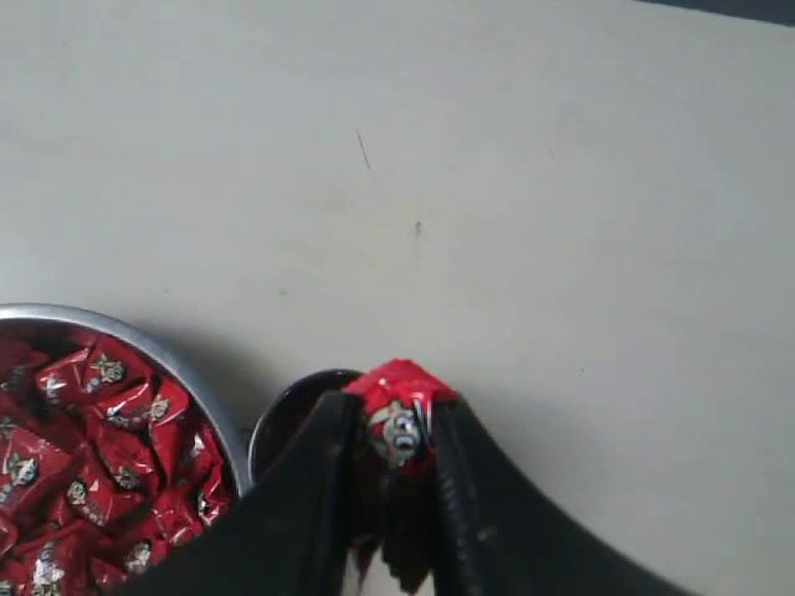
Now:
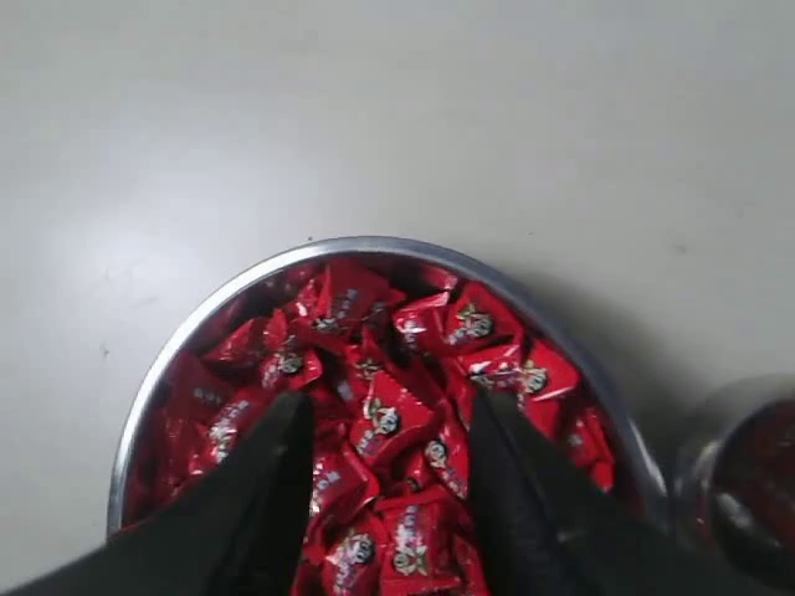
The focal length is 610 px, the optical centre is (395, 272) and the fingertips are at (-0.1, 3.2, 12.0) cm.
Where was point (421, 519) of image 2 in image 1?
[58, 550]
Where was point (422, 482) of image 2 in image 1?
[63, 520]
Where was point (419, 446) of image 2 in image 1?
[61, 489]
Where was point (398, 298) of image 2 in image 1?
[41, 359]
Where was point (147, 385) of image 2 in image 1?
out of view
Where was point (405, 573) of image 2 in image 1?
out of view
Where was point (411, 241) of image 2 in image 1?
[48, 305]
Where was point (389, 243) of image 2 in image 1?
[25, 309]
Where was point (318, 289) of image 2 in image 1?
out of view
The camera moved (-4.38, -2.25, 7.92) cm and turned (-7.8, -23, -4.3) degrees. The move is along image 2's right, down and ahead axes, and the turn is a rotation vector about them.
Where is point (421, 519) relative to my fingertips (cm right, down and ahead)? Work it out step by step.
In image 1: (58, 550)
Lens distortion: small
With the camera's turn undone = (58, 550) rotated by (7.8, 23, 4.3) degrees = (326, 414)
Shift in y = 414 - 519 = -105 px
Pixels from centre = 414 - 272 = 142 px
Depth = (focal length * move down - pixels from centre * move ahead) / shift = (610 * (-2.25) - 142 * 7.92) / (-105) = (-1372.5 - 1124.64) / (-105) = -2497.14 / (-105) = 23.8 cm
Right of the camera = (x - centre x) * depth / focal length = (421 - 395) * 23.8 / 610 = 1.0 cm
Down from the camera = (y - centre y) * depth / focal length = (519 - 272) * 23.8 / 610 = 9.6 cm
Offset = (right, down, depth) - fingertips = (1.0, 9.6, 23.8) - (-0.1, 3.2, 12.0) = (1.1, 6.4, 11.8) cm
Between the fingers? no
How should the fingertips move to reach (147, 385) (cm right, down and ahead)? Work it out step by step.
In image 1: out of view, so can't triangulate
Estimated depth: about 28.5 cm
Right of the camera = (x - centre x) * depth / focal length = (147 - 395) * 28.5 / 610 = -11.6 cm
Down from the camera = (y - centre y) * depth / focal length = (385 - 272) * 28.5 / 610 = 5.3 cm
Offset = (right, down, depth) - fingertips = (-11.6, 5.3, 28.5) - (-0.1, 3.2, 12.0) = (-11.5, 2.1, 16.5) cm
Between the fingers? no
